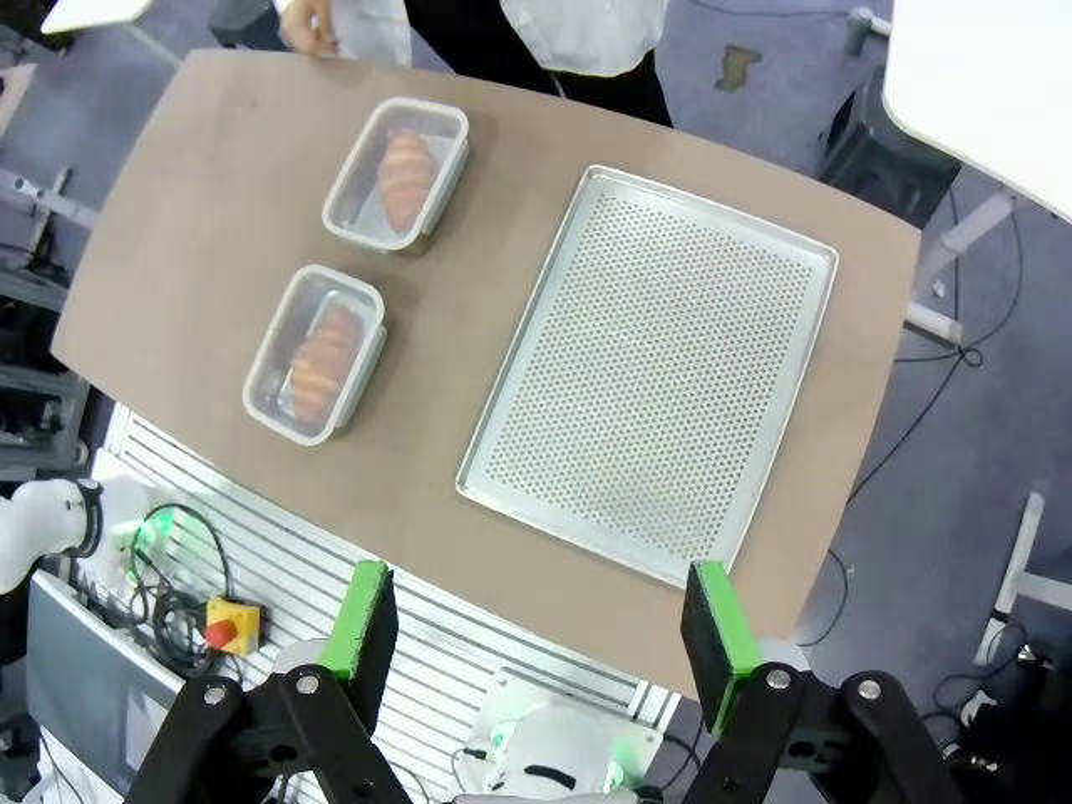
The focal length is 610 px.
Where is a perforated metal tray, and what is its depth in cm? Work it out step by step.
Location: (654, 362)
Edge pixels: (522, 321), (785, 430)
Span in the image = √((785 − 522)² + (430 − 321)²) = 285 px
True span ≈ 31.0 cm
Distance = focal length × true span / span in the image = 610 × 31.0 / 285 = 66.4 cm
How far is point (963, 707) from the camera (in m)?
1.277
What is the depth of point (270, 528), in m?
0.850
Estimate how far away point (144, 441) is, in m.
0.909
